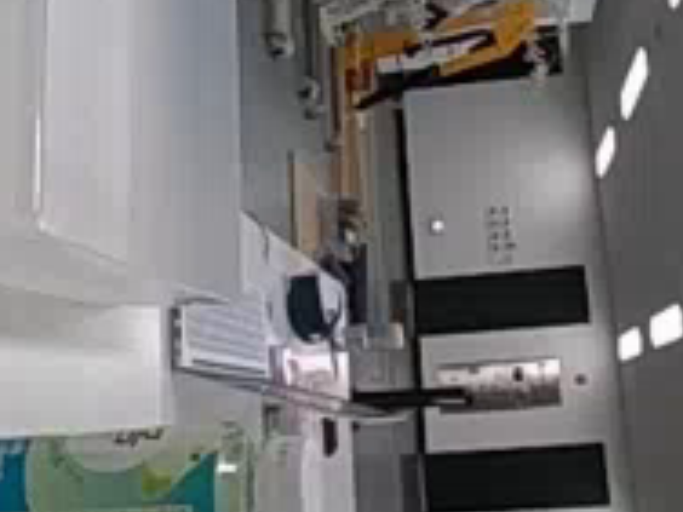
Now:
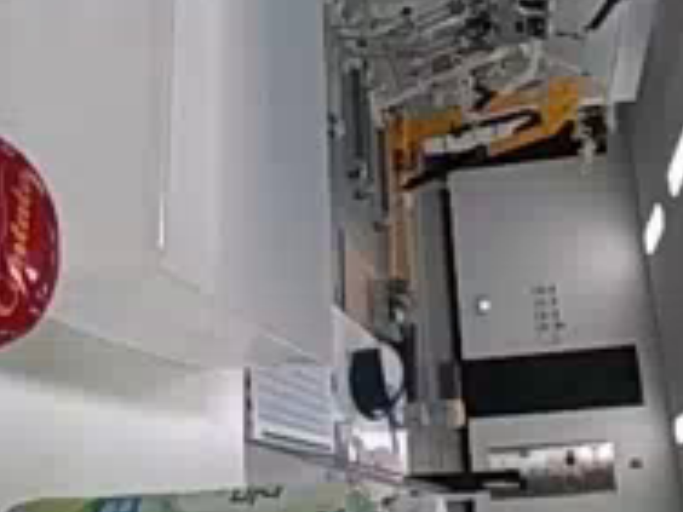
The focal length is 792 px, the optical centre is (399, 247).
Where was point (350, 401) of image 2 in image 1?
[287, 326]
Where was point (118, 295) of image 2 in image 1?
[4, 250]
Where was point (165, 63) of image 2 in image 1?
[39, 25]
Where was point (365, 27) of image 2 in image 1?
out of view
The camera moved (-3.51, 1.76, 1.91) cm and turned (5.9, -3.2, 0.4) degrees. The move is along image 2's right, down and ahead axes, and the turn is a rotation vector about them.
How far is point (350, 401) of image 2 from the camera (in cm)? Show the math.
Same point in image 1: (287, 326)
Lens distortion: small
Without the rotation = (287, 326) rotated by (-5.9, 3.2, -0.4) degrees = (331, 409)
Parallax in x = 331 - 350 = -19 px
Pixels from centre = 331 - 399 = -68 px
Depth = (focal length × move right - pixels from centre × move ahead) / parallax = (792 × (-3.51) - (-68) × 1.91) / (-19) = (-2779.92 - (-129.88)) / (-19) = -2650.04 / (-19) = 139.5 cm
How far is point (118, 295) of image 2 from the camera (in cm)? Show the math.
Same point in image 1: (4, 250)
Lens distortion: small
Without the rotation = (4, 250) rotated by (-5.9, 3.2, -0.4) degrees = (56, 333)
Parallax in x = 56 - 118 = -62 px
Pixels from centre = 56 - 399 = -343 px
Depth = (focal length × move right - pixels from centre × move ahead) / parallax = (792 × (-3.51) - (-343) × 1.91) / (-62) = (-2779.92 - (-655.13)) / (-62) = -2124.79 / (-62) = 34.3 cm
